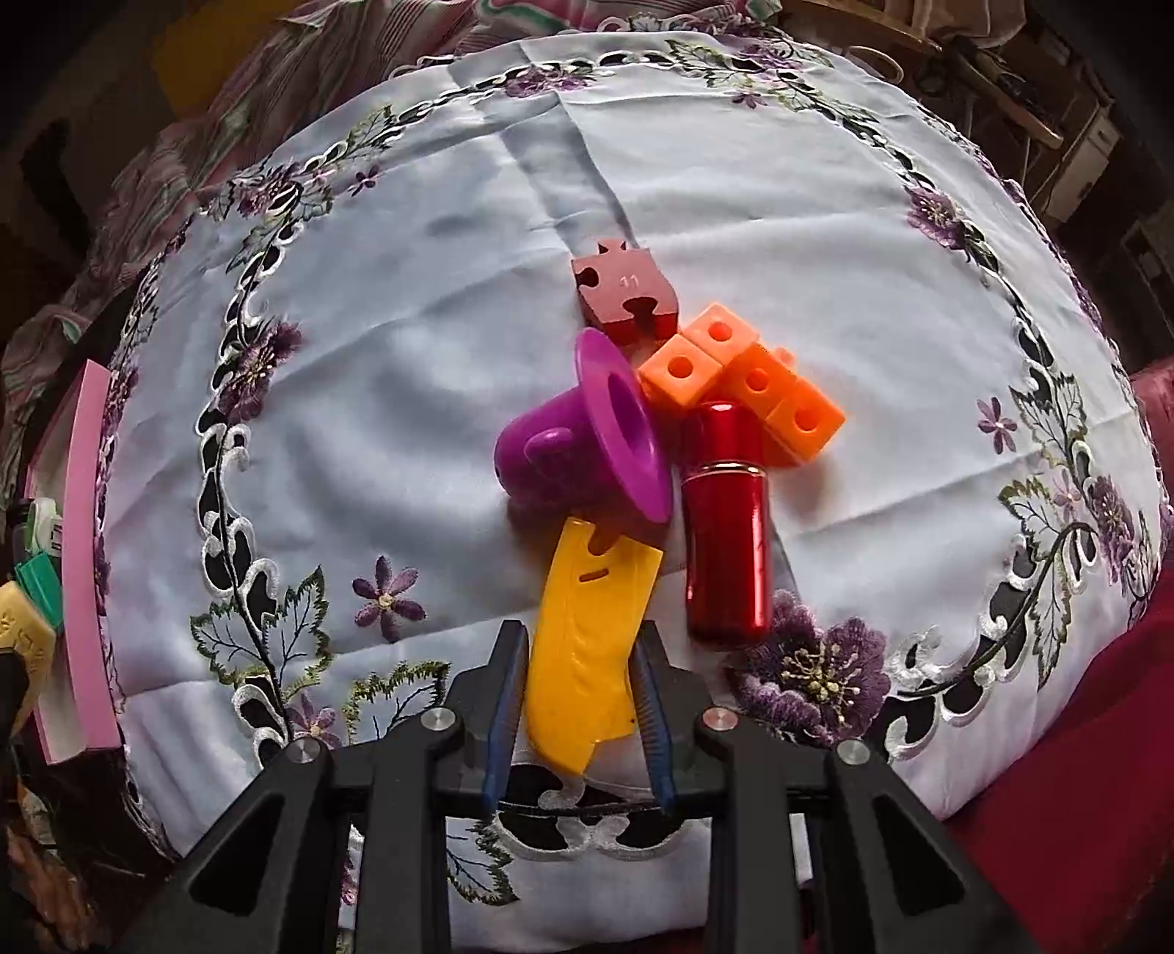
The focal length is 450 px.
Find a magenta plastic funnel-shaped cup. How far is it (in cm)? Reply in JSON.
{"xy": [569, 442], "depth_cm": 11.4}
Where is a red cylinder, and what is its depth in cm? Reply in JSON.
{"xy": [723, 478], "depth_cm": 12.0}
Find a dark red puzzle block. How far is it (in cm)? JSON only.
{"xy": [625, 296], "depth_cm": 14.9}
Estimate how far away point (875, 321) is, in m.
0.151
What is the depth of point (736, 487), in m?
0.119
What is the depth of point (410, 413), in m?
0.162
